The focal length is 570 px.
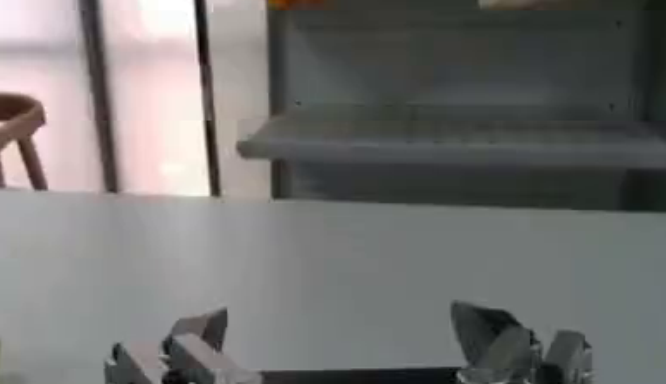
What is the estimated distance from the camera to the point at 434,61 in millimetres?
1454

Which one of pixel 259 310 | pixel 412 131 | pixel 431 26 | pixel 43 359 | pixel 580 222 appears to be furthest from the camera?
pixel 431 26

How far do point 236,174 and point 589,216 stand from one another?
119.5cm

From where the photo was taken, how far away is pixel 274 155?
3.962 ft

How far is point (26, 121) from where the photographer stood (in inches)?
63.25

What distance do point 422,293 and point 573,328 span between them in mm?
109

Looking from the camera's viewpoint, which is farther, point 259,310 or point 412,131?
point 412,131

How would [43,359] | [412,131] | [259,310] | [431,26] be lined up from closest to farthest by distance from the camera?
[43,359] → [259,310] → [412,131] → [431,26]

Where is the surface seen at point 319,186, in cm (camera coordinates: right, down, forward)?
(-3.8, -1.4, 158.1)

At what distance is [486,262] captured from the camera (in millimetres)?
486

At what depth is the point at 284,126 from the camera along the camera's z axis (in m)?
1.329

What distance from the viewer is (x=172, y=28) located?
1.796 metres

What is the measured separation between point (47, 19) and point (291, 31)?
94.3 cm

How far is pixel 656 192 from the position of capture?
137.5cm

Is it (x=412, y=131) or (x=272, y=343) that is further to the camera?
(x=412, y=131)

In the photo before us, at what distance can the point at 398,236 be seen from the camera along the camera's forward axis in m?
0.546

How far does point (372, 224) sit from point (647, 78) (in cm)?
109.0

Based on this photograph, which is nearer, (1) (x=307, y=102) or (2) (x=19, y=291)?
(2) (x=19, y=291)

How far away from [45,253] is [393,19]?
111.9 cm

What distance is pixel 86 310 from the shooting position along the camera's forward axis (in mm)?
420

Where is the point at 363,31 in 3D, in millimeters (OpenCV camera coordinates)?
(79, -408, 1464)

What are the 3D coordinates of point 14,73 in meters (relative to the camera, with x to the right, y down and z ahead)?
(-1.112, -0.413, 1.978)

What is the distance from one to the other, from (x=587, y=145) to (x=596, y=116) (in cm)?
27.5
